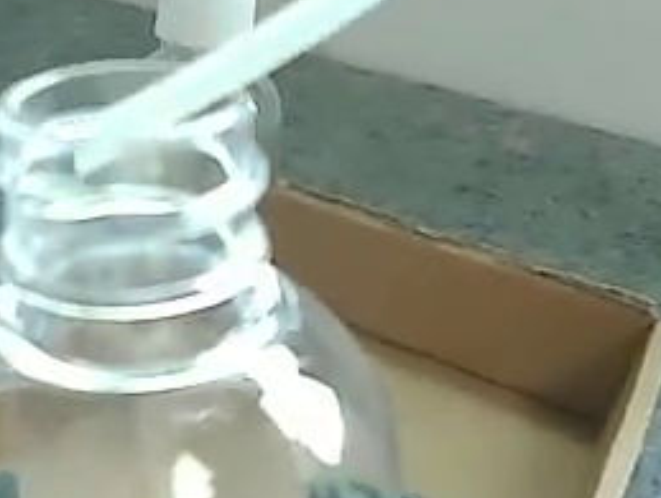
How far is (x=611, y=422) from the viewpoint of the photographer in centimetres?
30.5

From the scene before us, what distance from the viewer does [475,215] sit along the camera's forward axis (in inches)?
16.41

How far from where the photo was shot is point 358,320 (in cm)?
34.8

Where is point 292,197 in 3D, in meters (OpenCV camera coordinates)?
(-0.011, -0.015, 0.340)

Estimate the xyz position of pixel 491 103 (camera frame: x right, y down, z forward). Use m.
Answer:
(0.066, -0.060, 0.486)

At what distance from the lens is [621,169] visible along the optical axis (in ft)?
1.49

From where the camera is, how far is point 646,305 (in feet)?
1.03

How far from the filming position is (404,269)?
0.33 meters

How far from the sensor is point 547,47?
1.540 feet

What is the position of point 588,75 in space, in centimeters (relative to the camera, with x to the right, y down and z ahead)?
(10.1, -6.8, 46.9)

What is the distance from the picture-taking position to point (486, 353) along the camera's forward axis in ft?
1.10

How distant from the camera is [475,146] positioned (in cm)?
45.7
